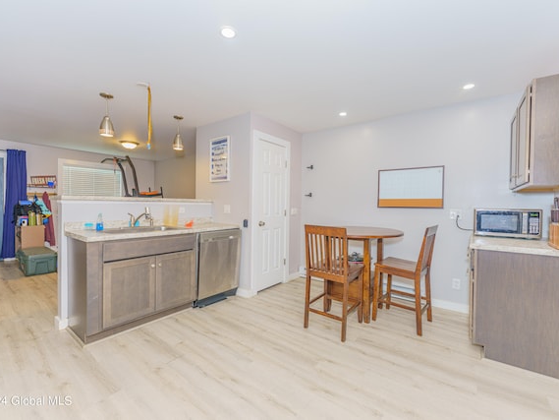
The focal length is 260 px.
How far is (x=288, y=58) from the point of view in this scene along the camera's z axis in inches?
83.5

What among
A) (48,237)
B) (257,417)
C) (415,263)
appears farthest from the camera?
(48,237)

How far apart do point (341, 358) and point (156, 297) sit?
1810 mm

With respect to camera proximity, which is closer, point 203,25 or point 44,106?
point 203,25

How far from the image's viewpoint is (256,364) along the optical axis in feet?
6.45

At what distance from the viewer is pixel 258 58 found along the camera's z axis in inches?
84.0

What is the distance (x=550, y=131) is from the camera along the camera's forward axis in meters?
1.78

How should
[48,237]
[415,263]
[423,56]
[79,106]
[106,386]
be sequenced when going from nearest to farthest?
1. [106,386]
2. [423,56]
3. [415,263]
4. [79,106]
5. [48,237]

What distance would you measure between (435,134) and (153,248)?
3.39 meters

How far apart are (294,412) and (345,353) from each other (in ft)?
2.43

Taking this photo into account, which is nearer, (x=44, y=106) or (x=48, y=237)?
(x=44, y=106)

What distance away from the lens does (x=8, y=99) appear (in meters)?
3.14

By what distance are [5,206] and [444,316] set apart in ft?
24.8

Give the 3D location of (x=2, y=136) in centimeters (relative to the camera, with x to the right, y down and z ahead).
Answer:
(-503, -134, 487)

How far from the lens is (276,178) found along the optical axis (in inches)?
149

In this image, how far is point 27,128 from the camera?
14.3 feet

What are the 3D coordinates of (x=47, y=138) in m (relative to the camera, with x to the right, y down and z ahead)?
(-4.33, -1.34, 4.99)

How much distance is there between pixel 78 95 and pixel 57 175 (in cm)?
389

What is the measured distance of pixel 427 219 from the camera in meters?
3.12

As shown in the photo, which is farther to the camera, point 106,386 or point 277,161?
point 277,161

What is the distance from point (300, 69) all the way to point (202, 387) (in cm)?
255

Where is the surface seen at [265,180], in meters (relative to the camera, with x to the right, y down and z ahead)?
(-0.18, -0.41, 3.58)

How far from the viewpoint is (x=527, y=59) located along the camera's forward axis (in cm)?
205
